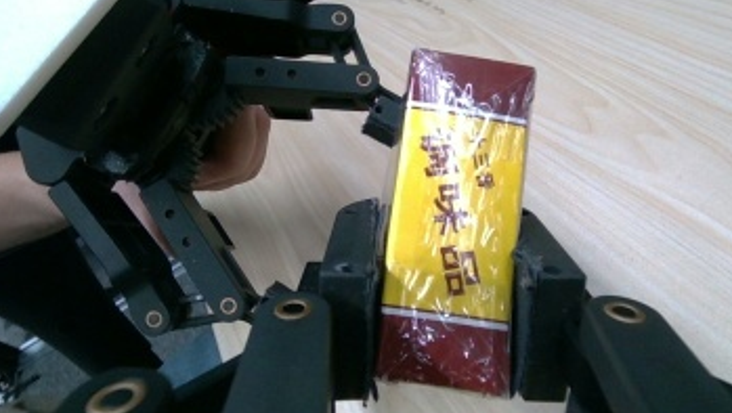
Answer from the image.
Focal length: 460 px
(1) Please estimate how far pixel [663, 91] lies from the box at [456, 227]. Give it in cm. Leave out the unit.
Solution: 23.5
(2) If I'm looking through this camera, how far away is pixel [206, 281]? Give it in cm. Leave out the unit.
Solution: 14.4
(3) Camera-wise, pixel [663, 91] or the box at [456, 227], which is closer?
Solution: box at [456, 227]
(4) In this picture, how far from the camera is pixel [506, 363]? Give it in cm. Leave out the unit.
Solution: 7.9
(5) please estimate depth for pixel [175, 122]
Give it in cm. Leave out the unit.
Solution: 14.3
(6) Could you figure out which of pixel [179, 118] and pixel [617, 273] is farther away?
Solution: pixel [617, 273]
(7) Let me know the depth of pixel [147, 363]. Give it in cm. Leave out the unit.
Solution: 49.5
